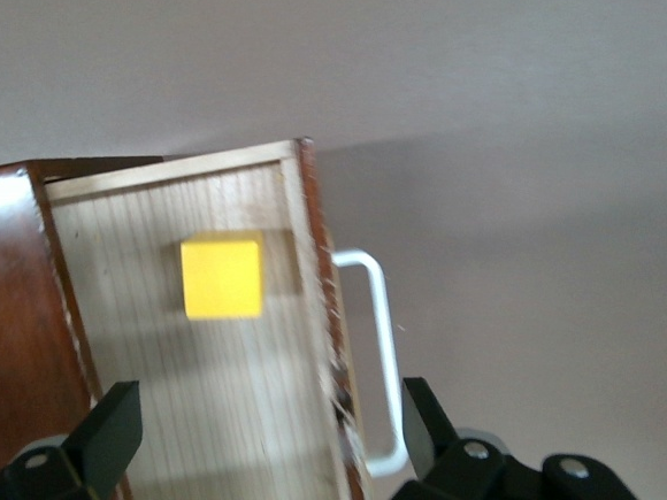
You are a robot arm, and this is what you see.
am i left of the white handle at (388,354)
Yes.
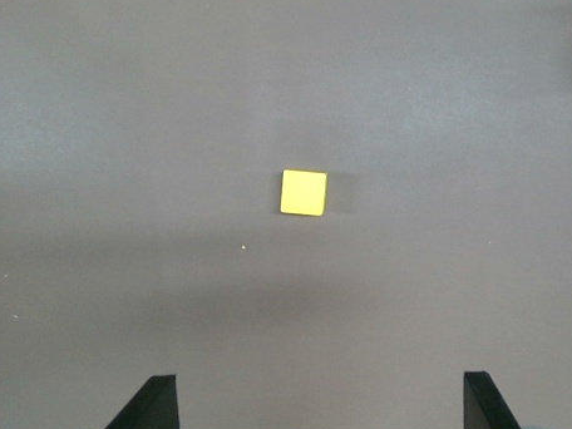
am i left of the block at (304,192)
No.
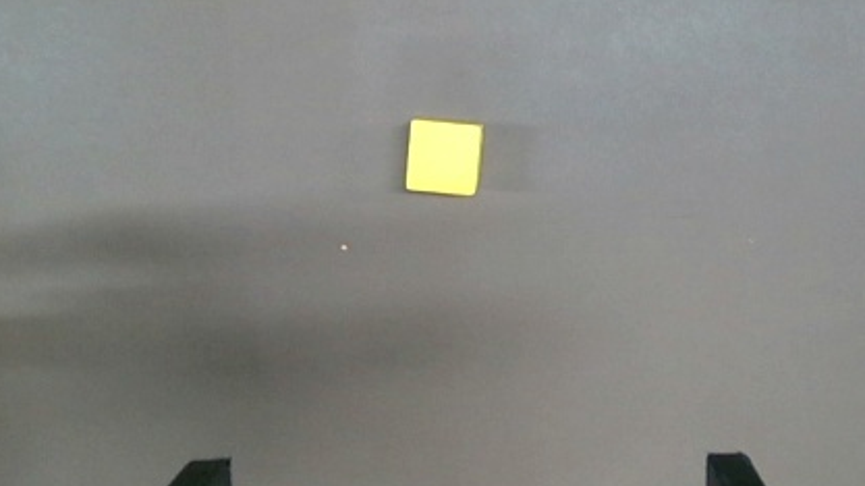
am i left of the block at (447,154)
No.
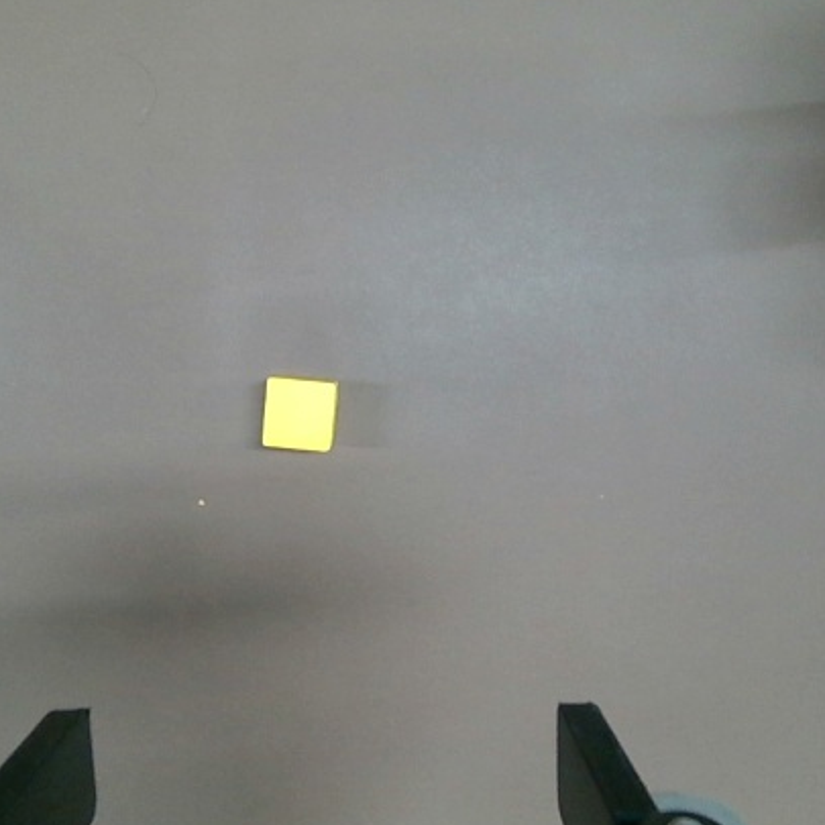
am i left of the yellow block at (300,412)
No.
